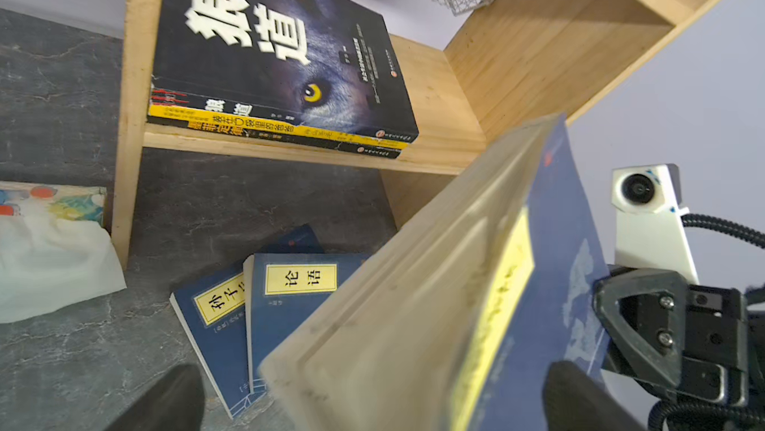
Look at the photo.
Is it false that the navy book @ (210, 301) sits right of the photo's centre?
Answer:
Yes.
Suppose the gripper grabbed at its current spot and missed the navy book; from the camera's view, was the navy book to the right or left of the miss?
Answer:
Left.
